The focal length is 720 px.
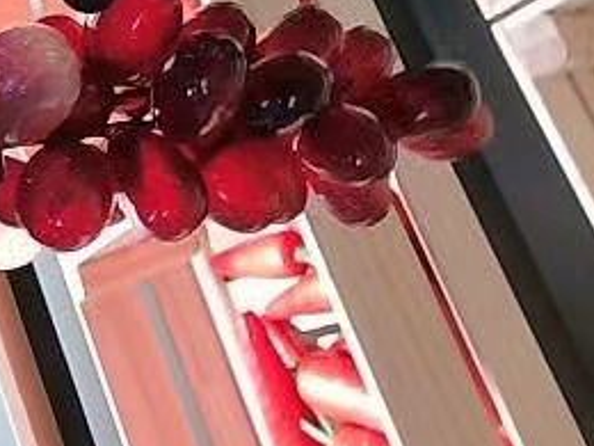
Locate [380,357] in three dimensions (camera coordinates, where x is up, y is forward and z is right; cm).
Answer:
(-6.5, 36.4, 4.0)

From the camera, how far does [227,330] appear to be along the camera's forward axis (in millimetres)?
715

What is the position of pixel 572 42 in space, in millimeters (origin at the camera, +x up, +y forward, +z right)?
(104, 423, 157)

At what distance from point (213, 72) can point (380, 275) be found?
0.255 metres

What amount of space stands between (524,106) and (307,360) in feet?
0.803

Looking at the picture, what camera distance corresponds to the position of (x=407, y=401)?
366 millimetres

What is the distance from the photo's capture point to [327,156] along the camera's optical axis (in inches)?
5.60

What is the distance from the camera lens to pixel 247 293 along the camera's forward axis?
68.1cm

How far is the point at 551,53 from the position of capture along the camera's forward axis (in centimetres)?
41.5

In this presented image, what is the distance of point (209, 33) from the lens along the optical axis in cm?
14.2

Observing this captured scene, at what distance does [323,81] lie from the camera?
0.456ft

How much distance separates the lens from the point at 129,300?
0.680 m

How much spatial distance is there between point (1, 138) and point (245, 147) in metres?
0.047

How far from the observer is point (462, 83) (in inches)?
6.23

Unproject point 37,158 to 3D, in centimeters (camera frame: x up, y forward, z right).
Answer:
(1.2, 13.7, -5.0)

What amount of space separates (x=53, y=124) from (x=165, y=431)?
0.574 meters
